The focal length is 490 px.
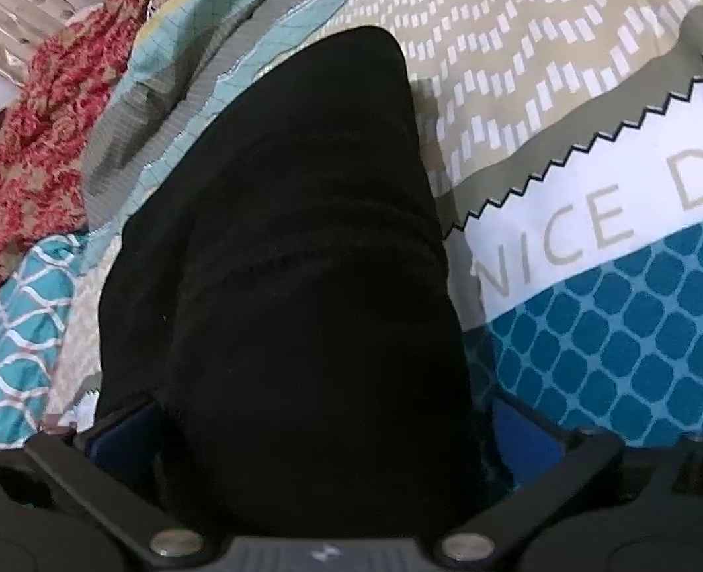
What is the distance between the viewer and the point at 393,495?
0.10 meters

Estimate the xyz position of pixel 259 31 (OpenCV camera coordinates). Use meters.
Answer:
(-0.105, -0.301, 0.523)

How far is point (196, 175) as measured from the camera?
190mm

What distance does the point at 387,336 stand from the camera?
120 mm

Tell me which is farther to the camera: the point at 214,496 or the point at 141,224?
the point at 141,224

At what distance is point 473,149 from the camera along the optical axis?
0.611 feet

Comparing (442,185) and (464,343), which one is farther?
(442,185)

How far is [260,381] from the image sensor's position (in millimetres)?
121

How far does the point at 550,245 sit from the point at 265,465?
0.332ft

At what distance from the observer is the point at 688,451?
0.236 feet

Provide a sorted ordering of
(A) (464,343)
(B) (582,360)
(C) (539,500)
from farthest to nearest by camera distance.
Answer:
(A) (464,343)
(B) (582,360)
(C) (539,500)

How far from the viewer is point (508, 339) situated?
0.14 meters

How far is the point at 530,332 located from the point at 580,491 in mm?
69

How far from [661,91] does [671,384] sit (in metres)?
0.09

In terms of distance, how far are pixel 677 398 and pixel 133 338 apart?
200 mm

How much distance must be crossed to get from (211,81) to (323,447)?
611 millimetres

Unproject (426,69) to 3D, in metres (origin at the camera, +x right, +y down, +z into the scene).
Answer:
(0.040, -0.112, 0.238)

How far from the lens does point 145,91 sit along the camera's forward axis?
2.365ft

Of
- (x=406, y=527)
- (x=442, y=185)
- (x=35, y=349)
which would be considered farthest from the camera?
(x=35, y=349)

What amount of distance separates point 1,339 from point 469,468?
926mm

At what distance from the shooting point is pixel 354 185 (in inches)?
5.66

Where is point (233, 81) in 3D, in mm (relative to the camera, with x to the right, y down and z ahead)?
(-131, -232, 515)

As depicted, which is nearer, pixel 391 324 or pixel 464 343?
pixel 391 324
